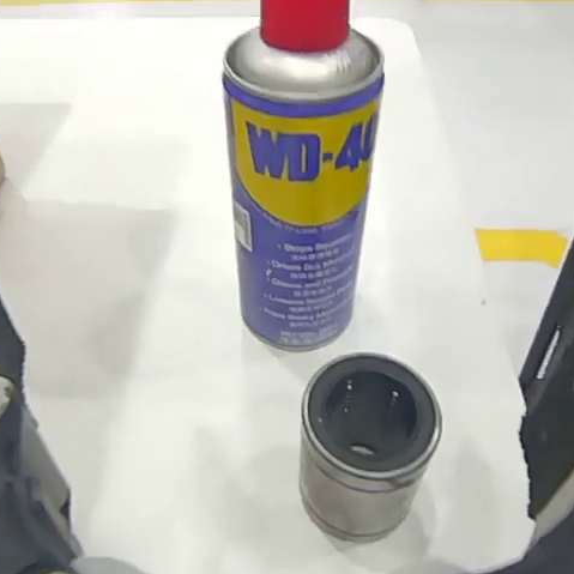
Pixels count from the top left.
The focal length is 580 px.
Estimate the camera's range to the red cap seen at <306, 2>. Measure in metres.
Approximately 0.198m.
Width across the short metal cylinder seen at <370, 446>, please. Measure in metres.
Approximately 0.048m.
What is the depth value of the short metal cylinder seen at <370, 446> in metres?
Approximately 0.219m.
